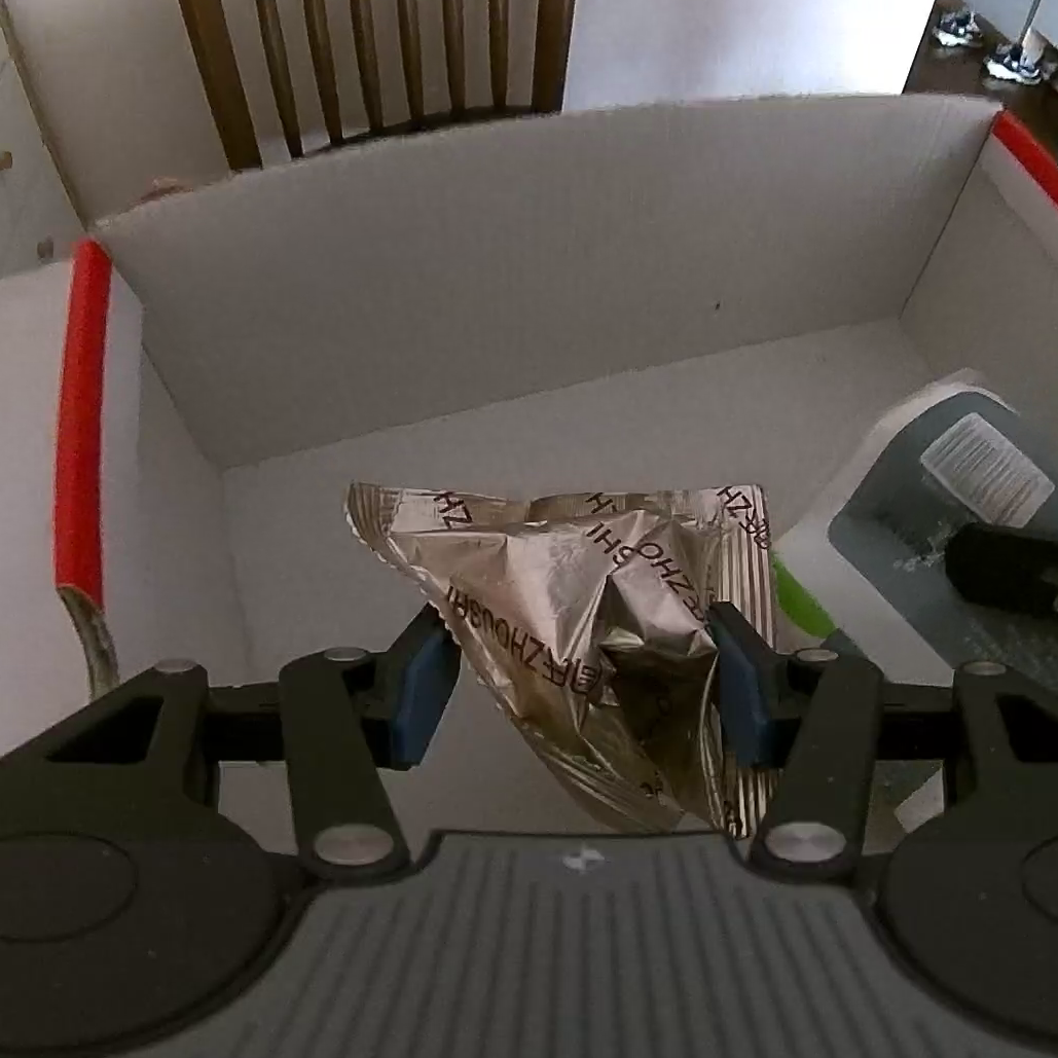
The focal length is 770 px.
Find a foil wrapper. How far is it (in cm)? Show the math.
Location: (574, 604)
Edge pixels: (559, 779), (562, 494)
Size in the image = sqrt((562 - 559)^2 + (779 - 494)^2) = 285 px
Physical size ≈ 5.5 cm
Depth = focal length * physical size / size in the image = 770 * 5.5 / 285 = 14.9 cm
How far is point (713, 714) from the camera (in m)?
0.13
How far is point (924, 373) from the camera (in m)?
0.29
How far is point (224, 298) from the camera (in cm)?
18.3
